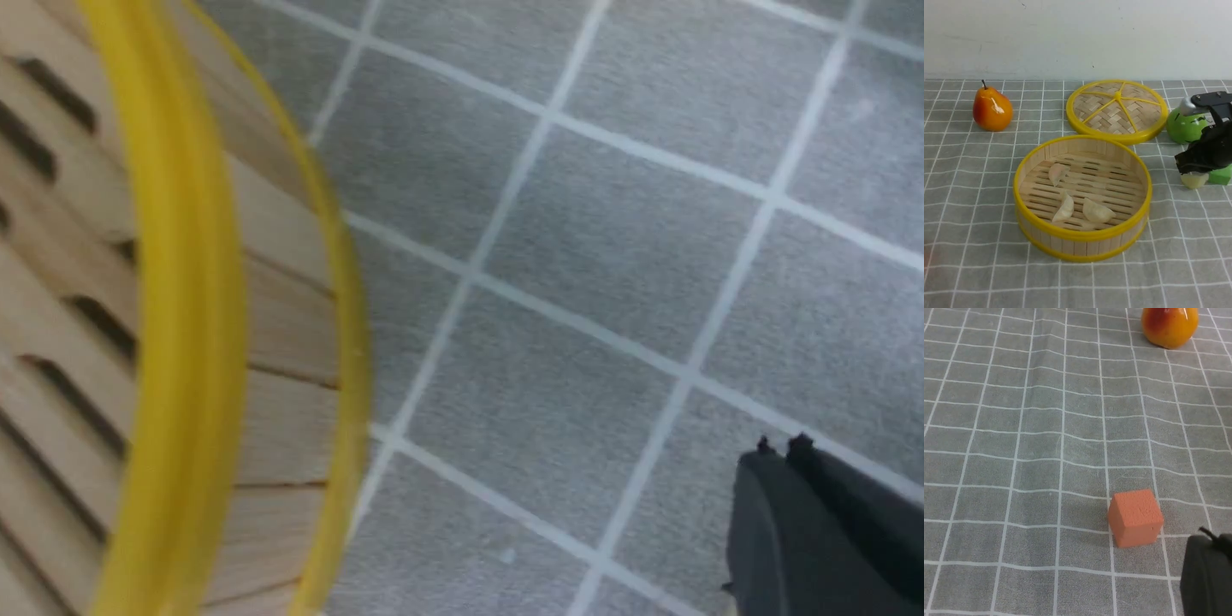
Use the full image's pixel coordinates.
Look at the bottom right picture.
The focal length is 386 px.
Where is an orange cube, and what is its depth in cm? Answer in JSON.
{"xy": [1135, 518], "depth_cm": 32.2}
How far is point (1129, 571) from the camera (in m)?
0.328
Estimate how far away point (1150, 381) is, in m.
0.502
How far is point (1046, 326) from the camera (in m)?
0.560
